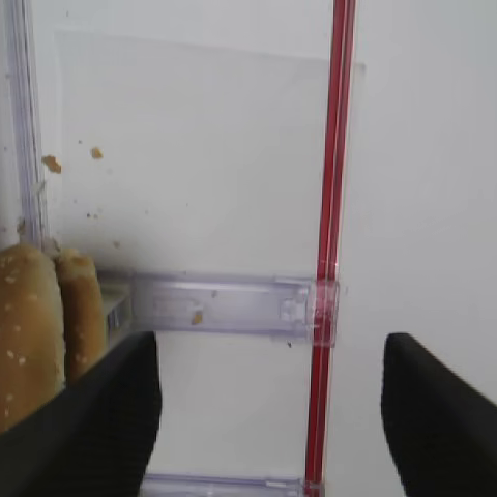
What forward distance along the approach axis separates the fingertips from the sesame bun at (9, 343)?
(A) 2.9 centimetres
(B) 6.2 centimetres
B

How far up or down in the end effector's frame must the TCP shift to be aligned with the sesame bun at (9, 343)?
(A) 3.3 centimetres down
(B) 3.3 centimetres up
A

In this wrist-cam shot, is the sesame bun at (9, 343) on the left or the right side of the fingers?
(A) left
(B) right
A

